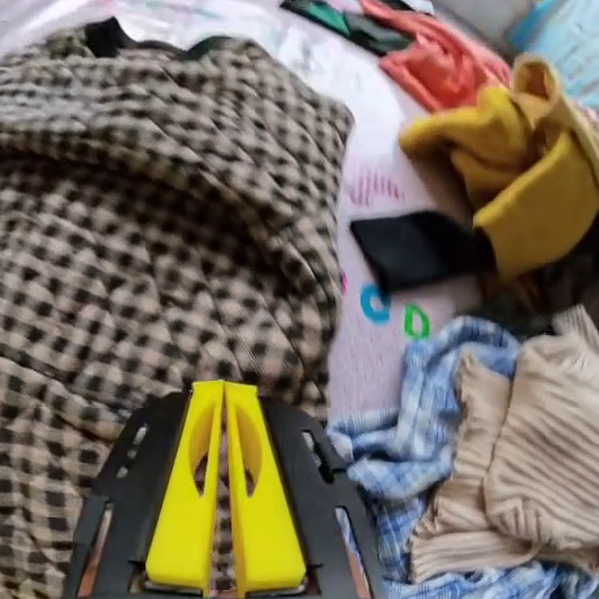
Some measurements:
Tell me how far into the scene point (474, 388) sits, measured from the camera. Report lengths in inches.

12.3 in

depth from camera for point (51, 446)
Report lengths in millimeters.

164 mm

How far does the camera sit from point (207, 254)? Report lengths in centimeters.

28.1 cm

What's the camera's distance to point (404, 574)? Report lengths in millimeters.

241 mm

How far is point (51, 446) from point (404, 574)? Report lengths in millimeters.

351 mm

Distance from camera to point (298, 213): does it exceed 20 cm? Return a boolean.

true

